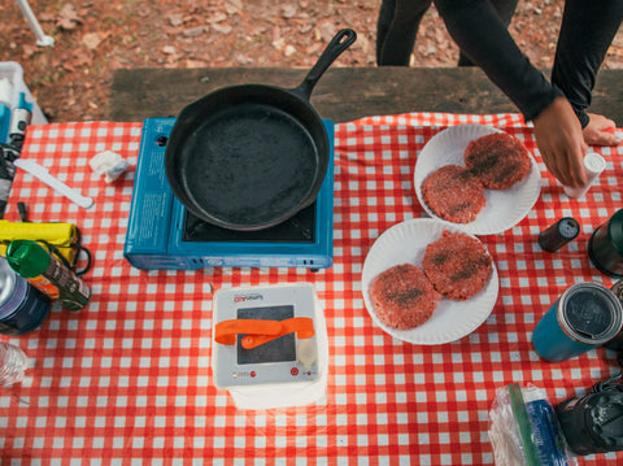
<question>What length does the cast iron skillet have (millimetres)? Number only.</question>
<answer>379</answer>
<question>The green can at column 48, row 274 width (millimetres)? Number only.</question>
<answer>54</answer>
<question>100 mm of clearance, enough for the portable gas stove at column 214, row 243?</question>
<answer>No.</answer>
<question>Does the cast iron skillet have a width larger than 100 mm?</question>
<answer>Yes.</answer>
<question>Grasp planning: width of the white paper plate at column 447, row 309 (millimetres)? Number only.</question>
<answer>226</answer>
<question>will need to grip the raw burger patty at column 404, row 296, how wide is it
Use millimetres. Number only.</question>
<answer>113</answer>
